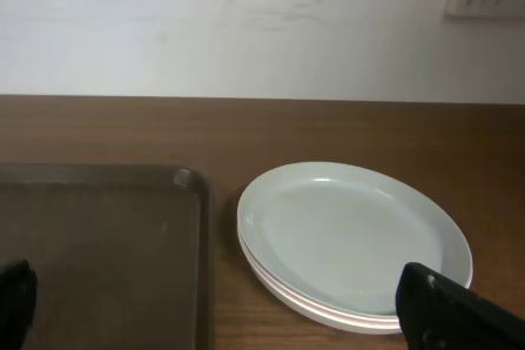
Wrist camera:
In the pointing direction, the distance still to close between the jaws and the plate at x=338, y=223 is 22.2 cm.
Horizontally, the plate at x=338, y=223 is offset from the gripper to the right.
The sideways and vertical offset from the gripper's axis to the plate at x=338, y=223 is 11.6 cm to the right and 14.8 cm down.
